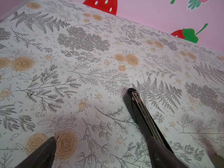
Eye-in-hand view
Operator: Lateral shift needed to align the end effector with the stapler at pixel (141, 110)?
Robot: right: 7.6 centimeters
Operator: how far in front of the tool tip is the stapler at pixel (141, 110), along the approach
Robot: 8.1 centimeters
